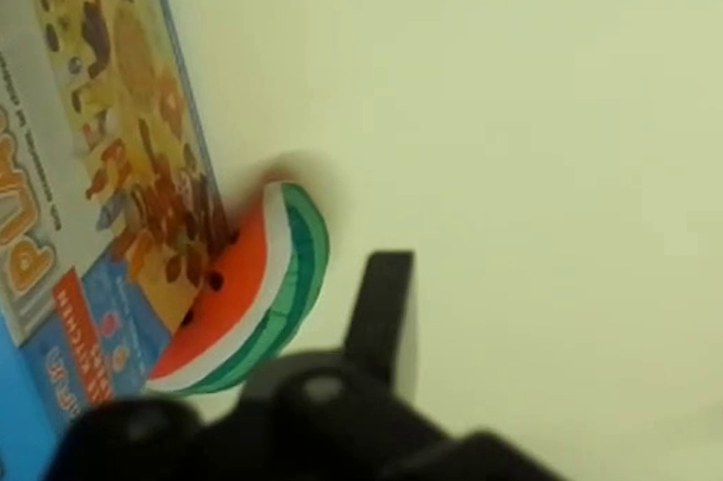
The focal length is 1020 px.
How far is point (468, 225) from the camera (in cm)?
46.9
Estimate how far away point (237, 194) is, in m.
0.479
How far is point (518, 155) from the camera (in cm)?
45.0
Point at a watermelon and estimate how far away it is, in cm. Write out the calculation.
Position in the image: (261, 303)
Endpoints: (209, 278), (297, 330)
Apparent span = √((297 - 209)² + (330 - 278)²) = 102 px
Physical span ≈ 4.6 cm
Depth = focal length × physical span / apparent span = 1020 × 4.6 / 102 = 46.0 cm
